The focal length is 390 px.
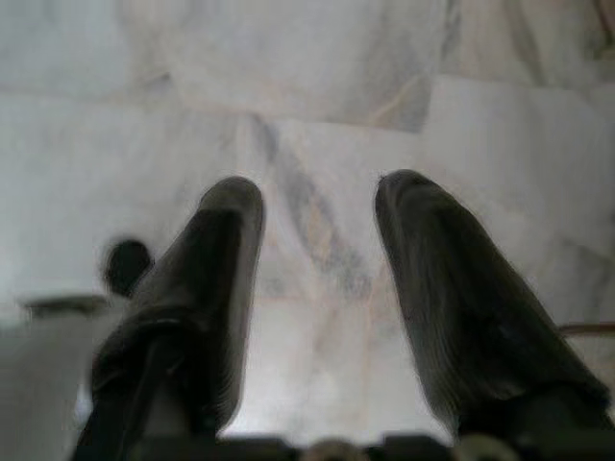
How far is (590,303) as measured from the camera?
0.90 meters

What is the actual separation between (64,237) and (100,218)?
57mm

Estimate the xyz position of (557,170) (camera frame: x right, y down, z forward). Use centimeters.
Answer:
(57.3, -12.5, 88.2)

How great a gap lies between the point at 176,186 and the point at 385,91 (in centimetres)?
43.6

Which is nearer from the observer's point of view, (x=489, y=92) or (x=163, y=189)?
(x=163, y=189)

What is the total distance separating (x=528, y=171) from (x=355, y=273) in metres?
0.48

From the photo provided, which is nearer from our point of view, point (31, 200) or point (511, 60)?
point (31, 200)

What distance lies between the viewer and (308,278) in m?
0.68

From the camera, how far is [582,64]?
89.9 centimetres

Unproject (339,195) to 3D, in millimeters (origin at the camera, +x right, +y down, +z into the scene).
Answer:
(60, -54, 707)

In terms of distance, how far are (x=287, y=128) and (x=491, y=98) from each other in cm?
47.5

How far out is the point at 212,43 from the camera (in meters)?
0.65

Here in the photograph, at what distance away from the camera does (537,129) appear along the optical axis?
869 millimetres

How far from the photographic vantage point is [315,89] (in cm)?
70.1

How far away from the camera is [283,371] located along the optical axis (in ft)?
2.19

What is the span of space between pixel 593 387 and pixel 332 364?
668 mm

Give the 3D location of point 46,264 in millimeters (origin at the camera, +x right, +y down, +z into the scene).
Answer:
(-385, 58, 573)

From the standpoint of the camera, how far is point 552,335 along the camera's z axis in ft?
0.23

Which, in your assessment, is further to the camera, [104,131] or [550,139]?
[550,139]

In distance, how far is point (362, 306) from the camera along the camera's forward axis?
0.71 metres

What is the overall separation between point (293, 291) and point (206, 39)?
0.45m
